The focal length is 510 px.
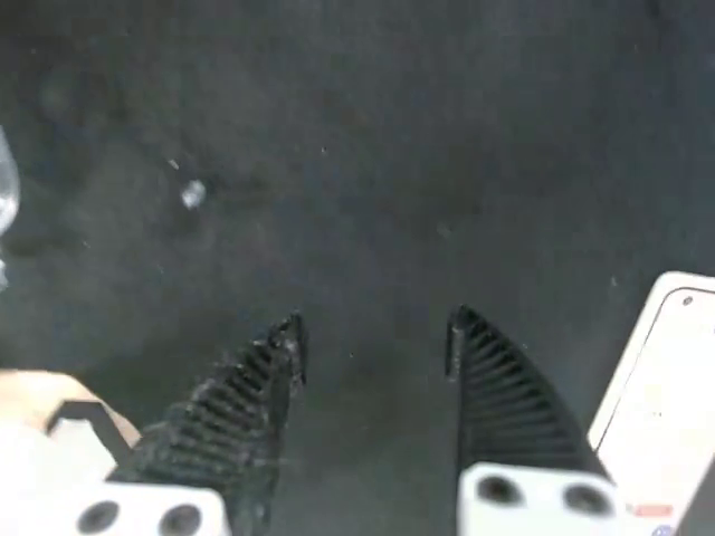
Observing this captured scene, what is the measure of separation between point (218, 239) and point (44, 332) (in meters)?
0.069

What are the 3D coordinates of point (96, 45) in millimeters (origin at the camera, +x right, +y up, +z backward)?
(-78, 66, -155)

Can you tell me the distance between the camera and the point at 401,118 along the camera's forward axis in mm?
177

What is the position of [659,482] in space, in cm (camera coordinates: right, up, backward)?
(15.1, -10.8, -24.7)

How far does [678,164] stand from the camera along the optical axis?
201 mm

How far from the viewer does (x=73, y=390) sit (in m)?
0.187

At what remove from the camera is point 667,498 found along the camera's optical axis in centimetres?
25.2

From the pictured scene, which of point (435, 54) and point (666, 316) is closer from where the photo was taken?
point (435, 54)

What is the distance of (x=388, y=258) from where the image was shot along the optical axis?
19.2cm

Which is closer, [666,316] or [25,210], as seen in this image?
[25,210]

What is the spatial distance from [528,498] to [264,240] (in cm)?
12.9

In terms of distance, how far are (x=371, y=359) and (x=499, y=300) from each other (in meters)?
0.058

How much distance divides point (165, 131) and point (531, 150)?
129mm

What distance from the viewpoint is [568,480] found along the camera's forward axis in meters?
0.078

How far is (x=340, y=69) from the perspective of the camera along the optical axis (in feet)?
0.552

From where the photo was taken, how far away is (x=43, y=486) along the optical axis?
194mm

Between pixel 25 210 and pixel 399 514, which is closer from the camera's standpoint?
pixel 25 210

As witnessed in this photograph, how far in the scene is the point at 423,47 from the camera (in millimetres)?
171

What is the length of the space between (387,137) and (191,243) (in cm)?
7.8

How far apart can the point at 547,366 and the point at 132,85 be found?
195 mm

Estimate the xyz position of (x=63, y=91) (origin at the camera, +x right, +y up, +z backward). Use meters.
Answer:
(-0.089, 0.053, -0.157)
